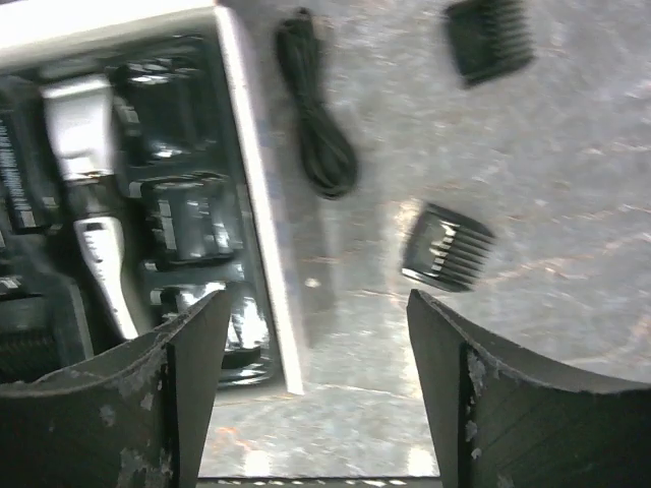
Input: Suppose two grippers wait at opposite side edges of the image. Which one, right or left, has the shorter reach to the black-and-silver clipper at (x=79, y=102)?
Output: Left
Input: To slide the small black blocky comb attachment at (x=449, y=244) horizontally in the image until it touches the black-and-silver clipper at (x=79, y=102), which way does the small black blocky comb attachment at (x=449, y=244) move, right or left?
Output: Left
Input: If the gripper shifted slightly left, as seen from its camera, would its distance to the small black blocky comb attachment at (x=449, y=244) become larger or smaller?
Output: Larger
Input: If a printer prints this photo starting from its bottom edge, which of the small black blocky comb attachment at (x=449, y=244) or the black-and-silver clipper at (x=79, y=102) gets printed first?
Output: The small black blocky comb attachment
